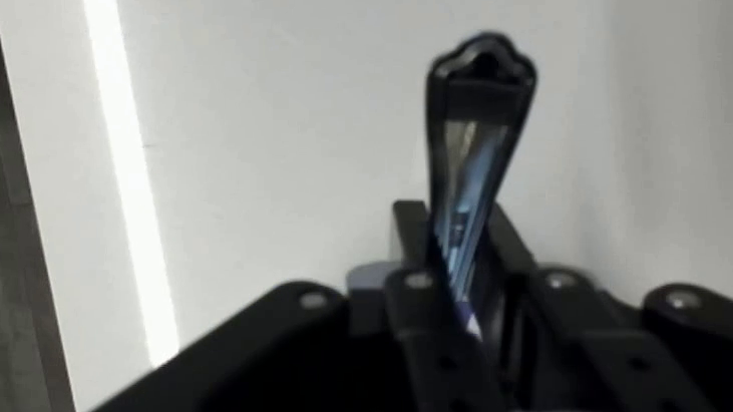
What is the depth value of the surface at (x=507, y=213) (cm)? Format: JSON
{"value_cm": 26.3}

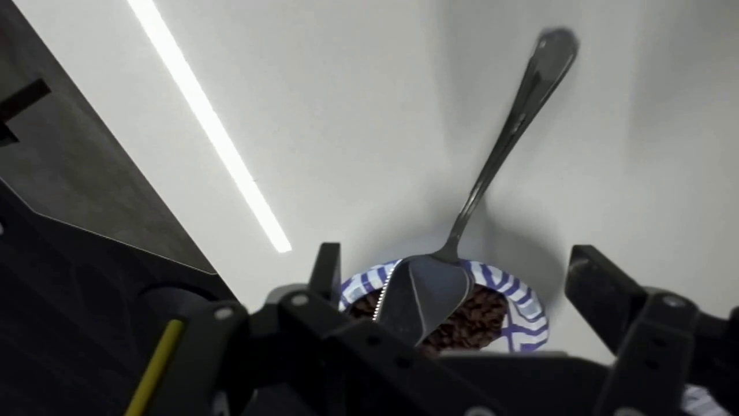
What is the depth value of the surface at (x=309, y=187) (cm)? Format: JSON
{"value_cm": 24.4}

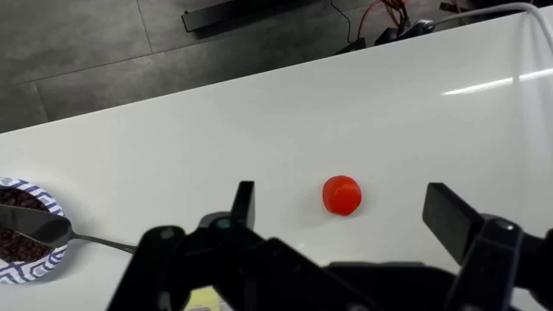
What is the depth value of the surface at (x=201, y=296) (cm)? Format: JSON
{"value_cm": 49.0}

